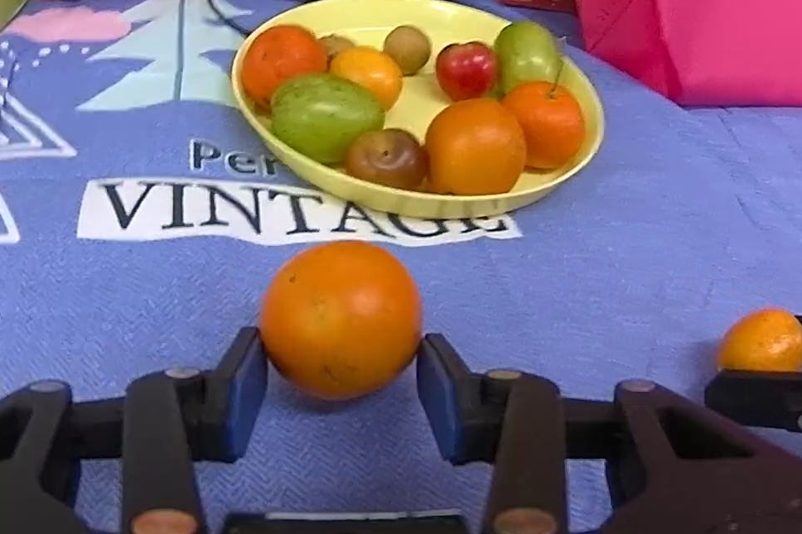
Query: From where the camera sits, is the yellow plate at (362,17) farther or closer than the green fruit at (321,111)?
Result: farther
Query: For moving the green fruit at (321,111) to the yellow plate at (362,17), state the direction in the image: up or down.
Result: up
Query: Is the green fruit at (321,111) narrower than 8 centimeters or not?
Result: yep
